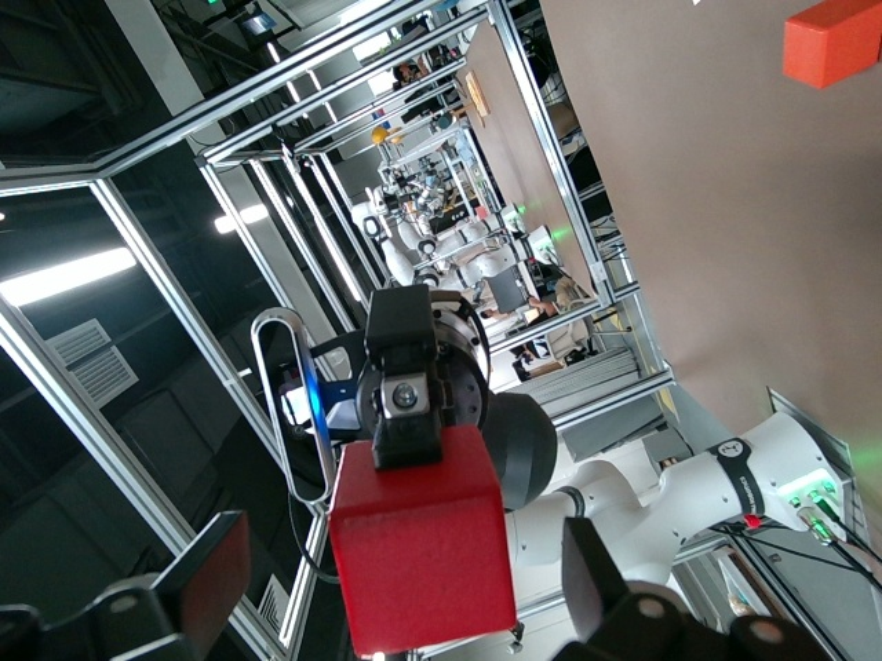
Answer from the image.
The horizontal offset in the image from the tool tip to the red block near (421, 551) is 0.4 cm right.
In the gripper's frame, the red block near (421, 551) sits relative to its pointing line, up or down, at 0.6 cm down.
